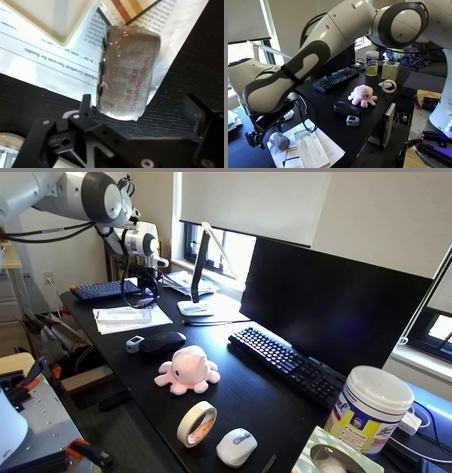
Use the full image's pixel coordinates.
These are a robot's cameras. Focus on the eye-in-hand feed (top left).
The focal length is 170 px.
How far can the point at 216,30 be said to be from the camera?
0.177m

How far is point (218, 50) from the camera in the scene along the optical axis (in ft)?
0.606

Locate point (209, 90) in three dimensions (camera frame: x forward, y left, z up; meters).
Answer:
(0.202, -0.112, -0.007)

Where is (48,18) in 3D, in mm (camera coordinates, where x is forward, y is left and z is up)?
(154, 57, 59)

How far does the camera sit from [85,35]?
0.173 meters

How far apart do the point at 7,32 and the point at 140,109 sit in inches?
6.06

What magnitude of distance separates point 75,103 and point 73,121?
96mm

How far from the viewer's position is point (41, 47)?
178mm

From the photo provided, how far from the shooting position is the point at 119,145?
8.3 centimetres

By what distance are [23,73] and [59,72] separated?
0.041 metres

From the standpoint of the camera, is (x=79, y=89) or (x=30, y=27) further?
(x=79, y=89)

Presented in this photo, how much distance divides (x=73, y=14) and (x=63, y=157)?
0.601ft

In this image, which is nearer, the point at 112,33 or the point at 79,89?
the point at 112,33

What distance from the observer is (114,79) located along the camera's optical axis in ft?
0.477

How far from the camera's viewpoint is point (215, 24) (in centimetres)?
17.5

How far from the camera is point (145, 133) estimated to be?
224mm
